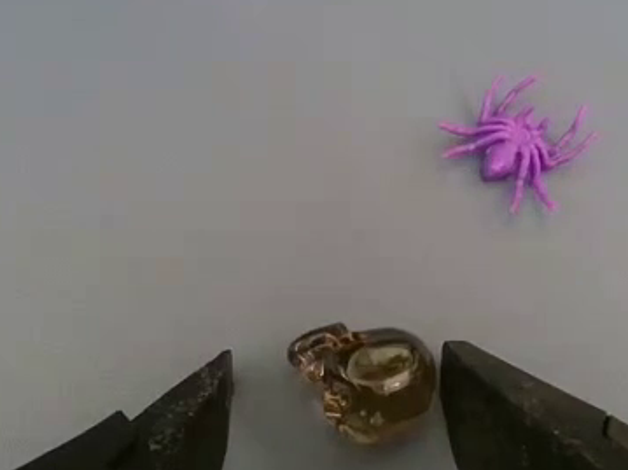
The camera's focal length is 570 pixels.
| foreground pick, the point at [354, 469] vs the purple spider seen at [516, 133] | the point at [354, 469] |
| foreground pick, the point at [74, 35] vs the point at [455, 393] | the point at [455, 393] |
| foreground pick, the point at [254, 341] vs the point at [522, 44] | the point at [254, 341] |
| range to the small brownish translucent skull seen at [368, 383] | 0.096 metres |
